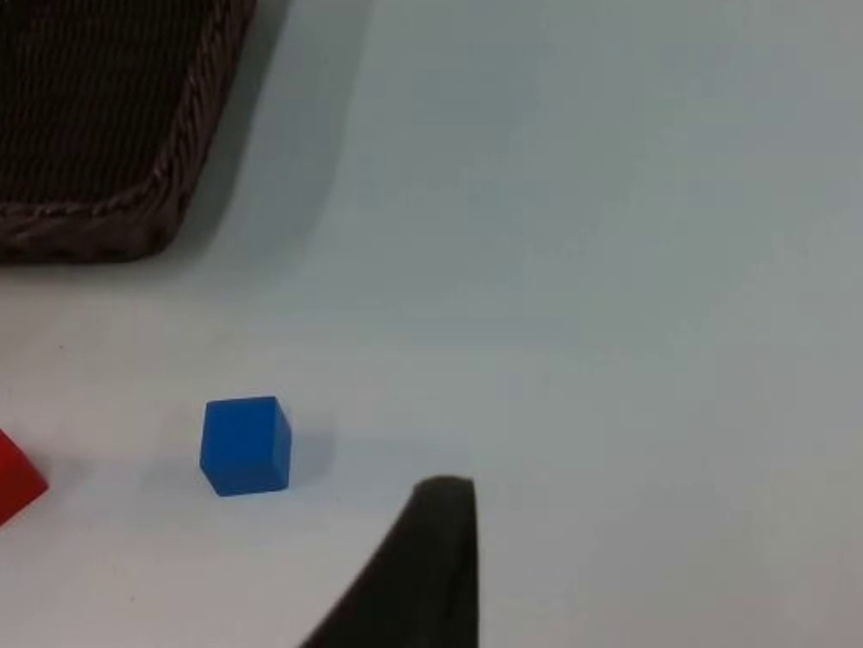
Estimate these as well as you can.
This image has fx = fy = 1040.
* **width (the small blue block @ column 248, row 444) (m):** 0.04
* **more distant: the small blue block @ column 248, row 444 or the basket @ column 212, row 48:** basket
